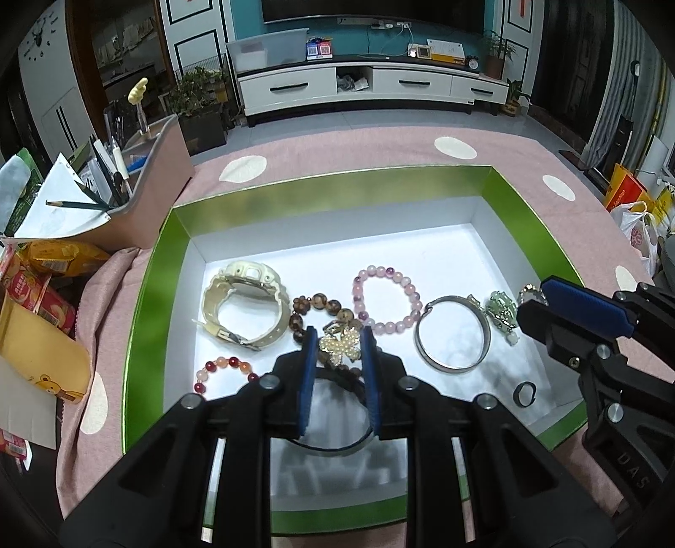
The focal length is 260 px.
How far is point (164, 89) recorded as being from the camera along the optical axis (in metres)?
2.256

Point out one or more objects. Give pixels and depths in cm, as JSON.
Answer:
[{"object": "cream watch", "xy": [243, 306], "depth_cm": 20.0}, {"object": "green box", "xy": [144, 304], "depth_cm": 12.5}, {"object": "pearl butterfly brooch", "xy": [340, 342], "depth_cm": 11.7}]

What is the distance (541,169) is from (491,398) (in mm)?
465

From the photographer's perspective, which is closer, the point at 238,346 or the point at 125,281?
the point at 238,346

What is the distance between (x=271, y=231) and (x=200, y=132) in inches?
59.59

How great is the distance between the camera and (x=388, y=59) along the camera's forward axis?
1.268m

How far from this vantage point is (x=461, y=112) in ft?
5.333

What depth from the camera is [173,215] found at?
0.564 ft

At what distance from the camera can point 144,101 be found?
205.2cm

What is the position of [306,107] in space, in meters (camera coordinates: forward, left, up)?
(1.481, 0.205, 1.065)

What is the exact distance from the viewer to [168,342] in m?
0.143

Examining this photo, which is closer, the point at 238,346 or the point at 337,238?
the point at 238,346

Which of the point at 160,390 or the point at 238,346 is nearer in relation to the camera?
the point at 160,390

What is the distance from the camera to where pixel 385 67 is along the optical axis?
1.295 m

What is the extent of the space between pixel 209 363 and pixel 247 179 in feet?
0.788

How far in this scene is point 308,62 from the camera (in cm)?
122.5

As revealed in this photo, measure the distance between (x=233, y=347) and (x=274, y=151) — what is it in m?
0.292

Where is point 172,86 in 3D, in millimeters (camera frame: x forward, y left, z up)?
(1266, 1217, 1336)
